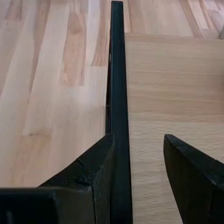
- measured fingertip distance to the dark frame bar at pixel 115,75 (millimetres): 58
